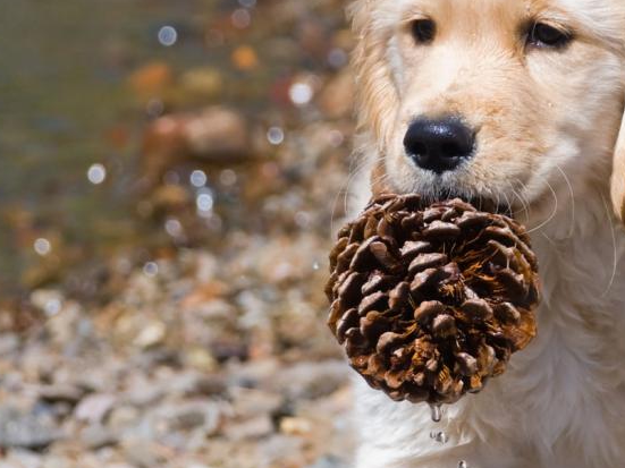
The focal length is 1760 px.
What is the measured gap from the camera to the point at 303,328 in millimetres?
6426

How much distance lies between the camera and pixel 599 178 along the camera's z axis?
347cm

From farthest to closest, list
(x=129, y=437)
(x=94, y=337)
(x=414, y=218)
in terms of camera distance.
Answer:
(x=94, y=337) → (x=129, y=437) → (x=414, y=218)

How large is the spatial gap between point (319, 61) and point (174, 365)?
175 inches

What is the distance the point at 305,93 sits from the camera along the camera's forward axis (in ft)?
32.0

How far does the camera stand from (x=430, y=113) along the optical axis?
3.14 m

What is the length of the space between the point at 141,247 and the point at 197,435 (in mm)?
2443

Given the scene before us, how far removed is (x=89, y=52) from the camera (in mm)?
10873

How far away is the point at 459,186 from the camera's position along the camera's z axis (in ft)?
10.3

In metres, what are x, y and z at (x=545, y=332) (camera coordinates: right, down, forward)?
(0.47, 0.20, 3.56)

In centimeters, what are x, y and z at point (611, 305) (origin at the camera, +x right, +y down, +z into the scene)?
(61, 15, 355)

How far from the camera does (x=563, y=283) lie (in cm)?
358

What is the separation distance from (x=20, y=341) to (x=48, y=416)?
129 centimetres

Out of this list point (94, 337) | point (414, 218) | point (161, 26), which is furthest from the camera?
point (161, 26)

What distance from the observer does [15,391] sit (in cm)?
581

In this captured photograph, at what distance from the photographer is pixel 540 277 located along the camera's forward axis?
137 inches

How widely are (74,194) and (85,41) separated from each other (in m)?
2.87

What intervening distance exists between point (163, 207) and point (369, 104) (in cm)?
457

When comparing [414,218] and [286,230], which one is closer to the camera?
[414,218]

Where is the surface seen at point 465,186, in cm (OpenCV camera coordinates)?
(27, -9, 315)

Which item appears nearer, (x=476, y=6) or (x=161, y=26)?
(x=476, y=6)

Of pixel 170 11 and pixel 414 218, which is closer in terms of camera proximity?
pixel 414 218

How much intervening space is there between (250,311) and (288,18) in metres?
4.97
